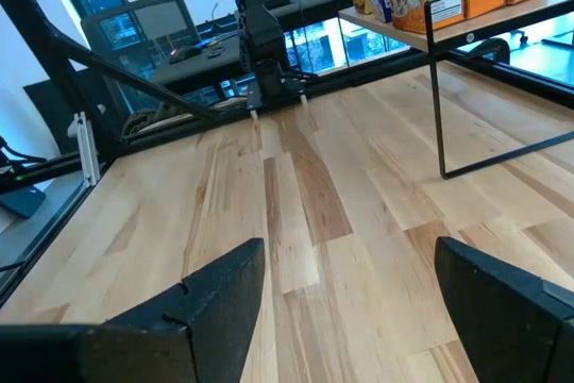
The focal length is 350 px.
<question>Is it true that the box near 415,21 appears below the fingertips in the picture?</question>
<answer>No</answer>
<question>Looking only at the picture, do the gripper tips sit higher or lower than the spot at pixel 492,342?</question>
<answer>Higher</answer>
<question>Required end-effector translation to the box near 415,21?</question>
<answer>Right: 0.082 m, up: 0.095 m, forward: 0.284 m</answer>
